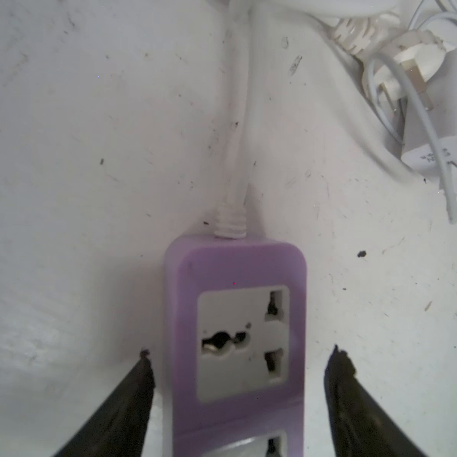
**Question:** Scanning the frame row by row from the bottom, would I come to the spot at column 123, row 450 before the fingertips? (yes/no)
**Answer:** yes

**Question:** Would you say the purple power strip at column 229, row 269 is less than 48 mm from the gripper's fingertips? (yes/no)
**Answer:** yes

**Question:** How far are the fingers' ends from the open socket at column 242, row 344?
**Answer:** 1.0 cm

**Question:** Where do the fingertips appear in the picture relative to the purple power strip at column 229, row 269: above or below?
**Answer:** below

